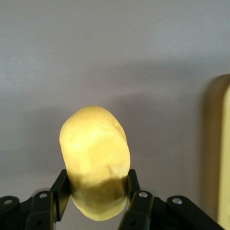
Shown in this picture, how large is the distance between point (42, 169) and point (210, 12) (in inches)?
11.84

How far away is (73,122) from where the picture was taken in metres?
0.132

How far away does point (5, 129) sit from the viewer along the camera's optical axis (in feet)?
0.785

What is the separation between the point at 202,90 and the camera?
9.98 inches

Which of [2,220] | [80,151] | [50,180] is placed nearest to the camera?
[2,220]

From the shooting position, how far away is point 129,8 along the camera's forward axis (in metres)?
0.222

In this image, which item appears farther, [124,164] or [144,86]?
[144,86]

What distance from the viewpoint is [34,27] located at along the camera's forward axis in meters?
0.216

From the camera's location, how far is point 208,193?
291 millimetres

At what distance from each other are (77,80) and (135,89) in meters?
0.076

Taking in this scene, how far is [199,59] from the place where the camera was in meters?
0.244

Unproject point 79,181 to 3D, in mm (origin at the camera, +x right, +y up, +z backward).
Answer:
(-25, -47, -131)

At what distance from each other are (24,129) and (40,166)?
0.058m

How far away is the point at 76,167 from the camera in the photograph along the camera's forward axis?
0.128 metres

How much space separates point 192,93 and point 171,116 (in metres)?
0.042

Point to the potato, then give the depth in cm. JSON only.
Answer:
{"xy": [94, 144], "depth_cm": 12.6}

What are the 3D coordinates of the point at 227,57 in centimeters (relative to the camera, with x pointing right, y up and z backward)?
(14.8, 7.5, -24.7)

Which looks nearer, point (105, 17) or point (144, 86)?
point (105, 17)
